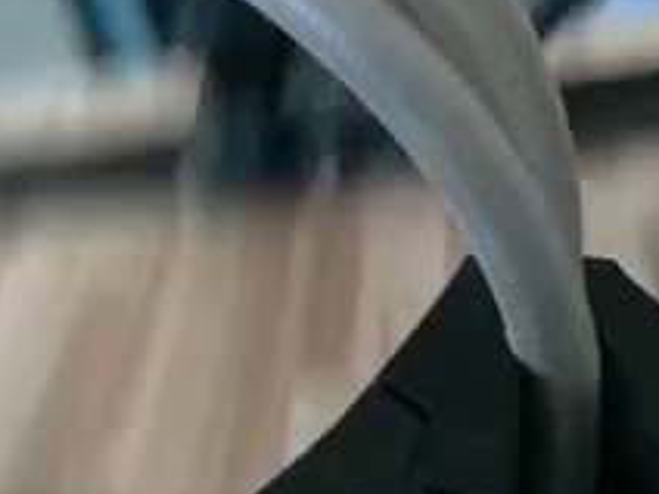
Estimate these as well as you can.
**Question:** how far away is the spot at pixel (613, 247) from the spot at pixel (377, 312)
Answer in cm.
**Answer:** Just about 16.1 cm.

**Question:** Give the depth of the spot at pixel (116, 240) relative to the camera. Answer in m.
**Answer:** About 0.771 m.

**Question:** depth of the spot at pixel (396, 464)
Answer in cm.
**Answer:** Maybe 6.6 cm.

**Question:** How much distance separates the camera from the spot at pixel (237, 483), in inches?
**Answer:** Its depth is about 22.8 in.

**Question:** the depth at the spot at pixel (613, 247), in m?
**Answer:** 0.651 m, roughly.

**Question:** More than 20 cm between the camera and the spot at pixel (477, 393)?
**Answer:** no

